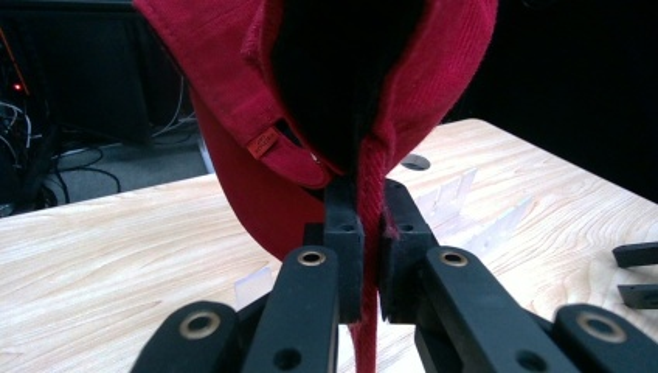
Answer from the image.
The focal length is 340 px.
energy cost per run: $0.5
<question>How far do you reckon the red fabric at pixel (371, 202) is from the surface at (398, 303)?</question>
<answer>Approximately 1.0 inches</answer>
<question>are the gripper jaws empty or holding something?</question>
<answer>They're closed on something, not empty.</answer>
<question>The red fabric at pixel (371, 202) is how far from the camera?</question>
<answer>Approximately 3.5 inches</answer>
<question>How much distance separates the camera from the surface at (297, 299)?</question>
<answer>Approximately 2.4 inches</answer>
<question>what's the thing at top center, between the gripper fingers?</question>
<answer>It's a red cap.</answer>
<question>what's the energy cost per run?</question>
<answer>The energy cost is $0.5 per run.</answer>
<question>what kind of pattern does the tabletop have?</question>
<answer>light wood grain</answer>
